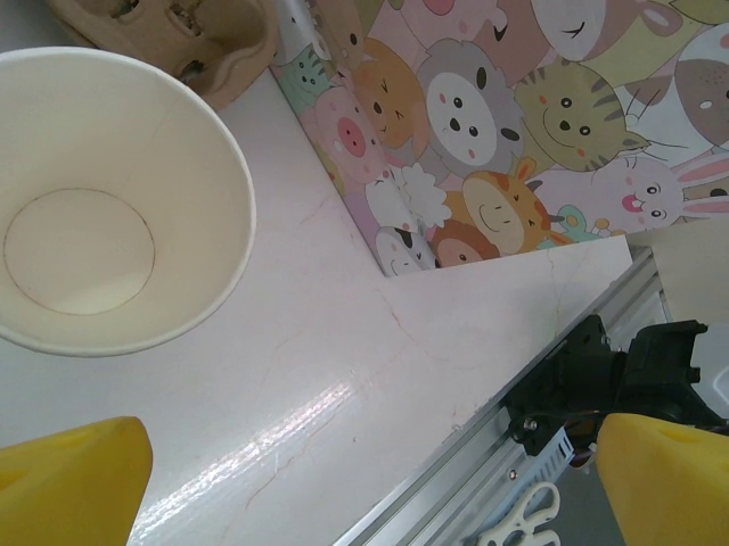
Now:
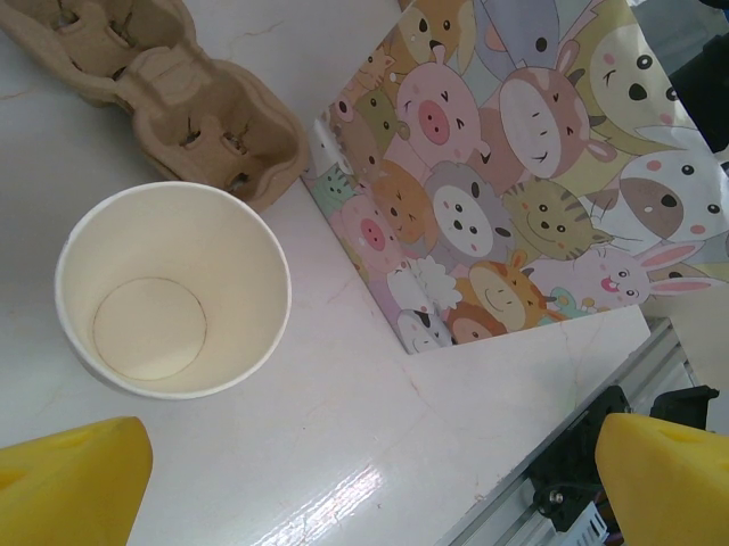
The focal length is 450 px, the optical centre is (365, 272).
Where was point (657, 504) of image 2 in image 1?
on the gripper
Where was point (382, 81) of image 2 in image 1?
out of view
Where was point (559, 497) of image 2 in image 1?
[533, 425]
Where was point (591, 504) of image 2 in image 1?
[561, 429]
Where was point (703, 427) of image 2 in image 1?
[685, 360]
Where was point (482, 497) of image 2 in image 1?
[459, 427]
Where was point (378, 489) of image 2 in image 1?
[354, 423]
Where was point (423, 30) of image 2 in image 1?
out of view
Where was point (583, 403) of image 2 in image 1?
[563, 332]
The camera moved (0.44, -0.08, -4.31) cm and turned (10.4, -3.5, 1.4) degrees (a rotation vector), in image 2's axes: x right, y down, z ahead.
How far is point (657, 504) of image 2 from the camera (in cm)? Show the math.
Match in image 1: it moves with the camera, so can't triangulate
Depth ≈ 7.5 cm
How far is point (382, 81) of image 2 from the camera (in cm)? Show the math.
Match in image 1: out of view, so can't triangulate
Depth ≈ 28.0 cm
